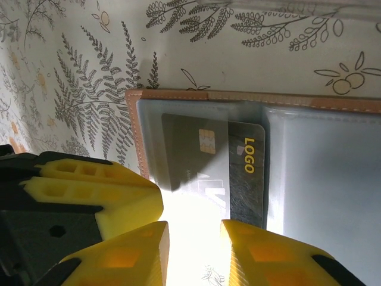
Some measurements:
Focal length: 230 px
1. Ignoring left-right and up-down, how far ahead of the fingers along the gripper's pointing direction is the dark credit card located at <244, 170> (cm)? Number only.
1.8
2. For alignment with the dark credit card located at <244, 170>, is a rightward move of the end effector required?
Yes
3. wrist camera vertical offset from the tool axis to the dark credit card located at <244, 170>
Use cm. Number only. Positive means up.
1.7
